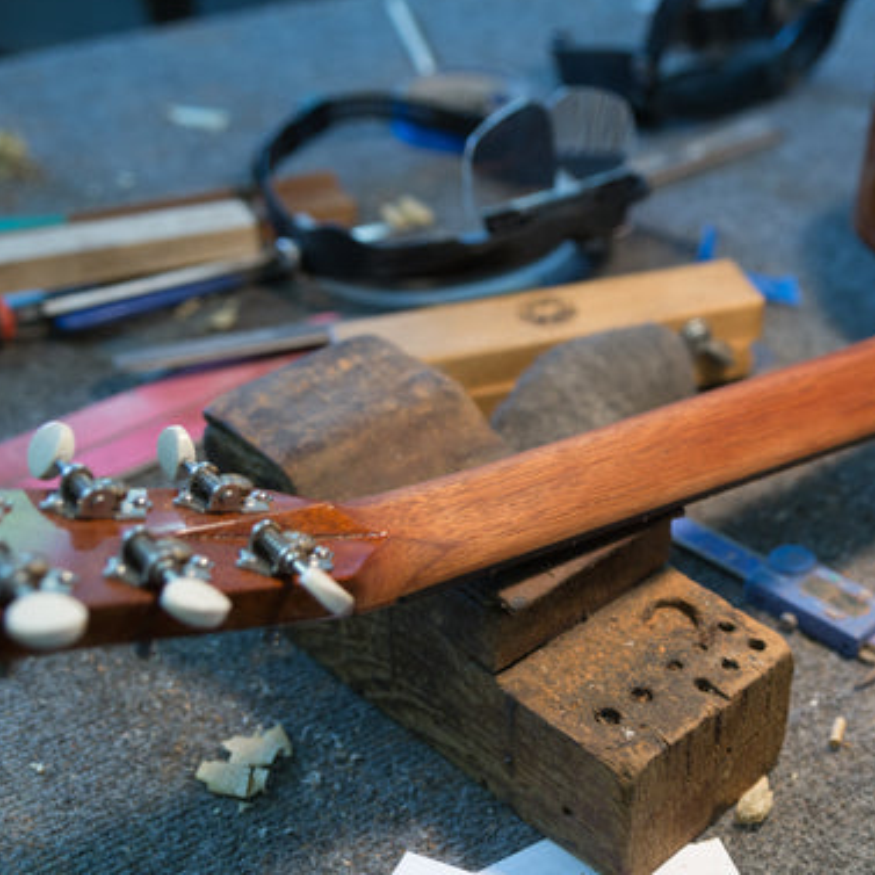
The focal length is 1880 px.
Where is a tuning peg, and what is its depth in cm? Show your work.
Position in the image: (170, 576)
Edges: (121, 539), (226, 616)
Apparent size = sqrt((226 - 121)^2 + (616 - 539)^2) = 130 px
Actual size: about 3.2 cm
Distance from the camera = focal length * actual size / apparent size = 1880 * 3.2 / 130 = 46.3 cm
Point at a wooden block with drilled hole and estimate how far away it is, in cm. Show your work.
Position in the image: (358, 458)
Edges: (261, 379), (590, 611)
Apparent size = sqrt((590 - 261)^2 + (611 - 379)^2) = 403 px
Actual size: about 12.8 cm
Distance from the camera = focal length * actual size / apparent size = 1880 * 12.8 / 403 = 59.7 cm
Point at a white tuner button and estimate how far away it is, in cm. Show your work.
Position in the image: (45, 620)
Edges: (5, 620), (87, 618)
Apparent size = sqrt((87 - 5)^2 + (620 - 618)^2) = 82 px
Actual size: about 1.9 cm
Distance from the camera = focal length * actual size / apparent size = 1880 * 1.9 / 82 = 43.6 cm
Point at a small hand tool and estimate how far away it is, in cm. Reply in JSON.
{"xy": [859, 620], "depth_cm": 64.9}
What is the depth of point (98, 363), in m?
0.781
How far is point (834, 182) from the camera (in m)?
0.973
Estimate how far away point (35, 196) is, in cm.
90.4
